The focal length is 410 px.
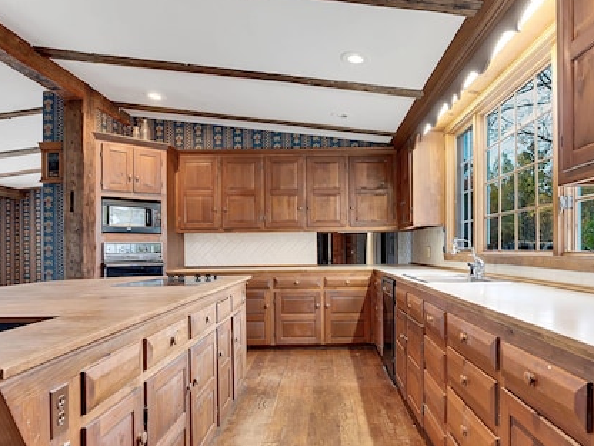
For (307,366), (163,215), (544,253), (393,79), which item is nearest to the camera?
(544,253)

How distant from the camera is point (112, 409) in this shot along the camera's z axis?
118cm

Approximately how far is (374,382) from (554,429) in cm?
250

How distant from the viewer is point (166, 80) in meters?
4.10

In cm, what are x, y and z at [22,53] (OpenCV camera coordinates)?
(-212, -130, 348)

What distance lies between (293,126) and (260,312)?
7.04ft

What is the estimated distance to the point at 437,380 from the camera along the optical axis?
1.98 meters

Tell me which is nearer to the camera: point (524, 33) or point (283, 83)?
point (524, 33)

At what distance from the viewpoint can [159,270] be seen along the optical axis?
4.59 m

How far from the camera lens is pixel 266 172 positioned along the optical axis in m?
4.99

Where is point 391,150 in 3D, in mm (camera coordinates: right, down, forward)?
(1134, -839, 4860)

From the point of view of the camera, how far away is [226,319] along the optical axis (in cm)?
267

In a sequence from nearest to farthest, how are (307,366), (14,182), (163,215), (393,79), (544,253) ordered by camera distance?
(544,253) < (393,79) < (307,366) < (163,215) < (14,182)

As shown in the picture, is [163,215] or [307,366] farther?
[163,215]

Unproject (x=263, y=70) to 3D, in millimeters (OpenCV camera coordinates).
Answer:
(-262, -1242, 3520)

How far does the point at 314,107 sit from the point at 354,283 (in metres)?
1.88

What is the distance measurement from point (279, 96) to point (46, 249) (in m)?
2.90

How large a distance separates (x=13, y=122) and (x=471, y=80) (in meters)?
5.22

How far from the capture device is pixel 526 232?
2.53 m

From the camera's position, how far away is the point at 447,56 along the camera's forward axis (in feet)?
8.77

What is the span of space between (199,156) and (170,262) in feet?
4.23

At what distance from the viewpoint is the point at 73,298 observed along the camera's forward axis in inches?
70.8

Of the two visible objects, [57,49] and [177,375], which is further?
[57,49]
